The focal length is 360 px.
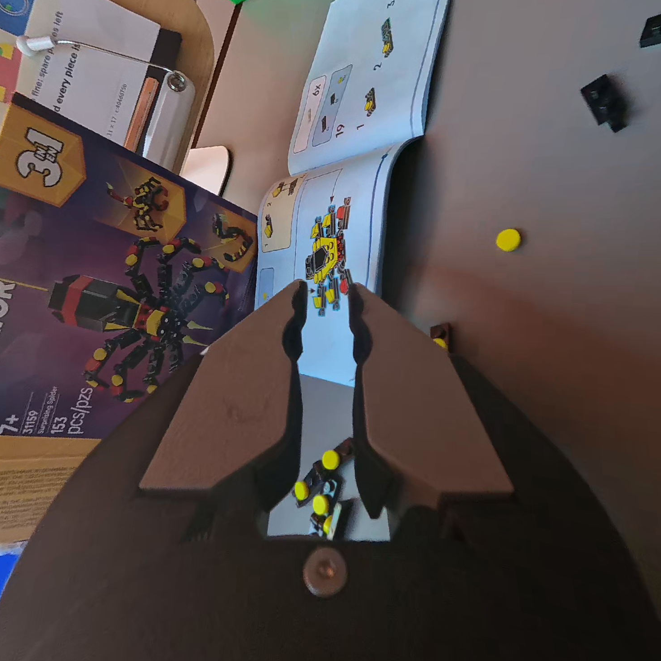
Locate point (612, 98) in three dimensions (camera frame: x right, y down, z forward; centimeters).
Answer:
(9.5, -7.8, 11.9)

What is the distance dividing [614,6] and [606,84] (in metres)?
0.03

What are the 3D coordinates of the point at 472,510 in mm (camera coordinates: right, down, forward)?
(24, 30, 62)

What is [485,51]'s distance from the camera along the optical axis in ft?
0.52

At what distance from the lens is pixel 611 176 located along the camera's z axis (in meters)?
0.12

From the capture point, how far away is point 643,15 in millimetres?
120

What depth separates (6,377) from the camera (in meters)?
0.16

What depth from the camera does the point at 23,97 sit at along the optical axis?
0.476 feet

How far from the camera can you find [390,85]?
0.625ft

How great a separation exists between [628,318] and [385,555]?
10.6 cm

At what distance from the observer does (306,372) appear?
0.638 ft

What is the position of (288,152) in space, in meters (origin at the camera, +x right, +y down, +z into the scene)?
(-0.030, -0.128, 0.256)

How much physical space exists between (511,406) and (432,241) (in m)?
0.10

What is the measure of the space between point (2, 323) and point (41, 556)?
0.14 m

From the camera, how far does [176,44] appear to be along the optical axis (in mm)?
240

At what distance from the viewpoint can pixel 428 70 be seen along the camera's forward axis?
17.3 centimetres

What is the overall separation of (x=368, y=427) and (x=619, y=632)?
45mm

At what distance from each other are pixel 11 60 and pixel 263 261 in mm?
198
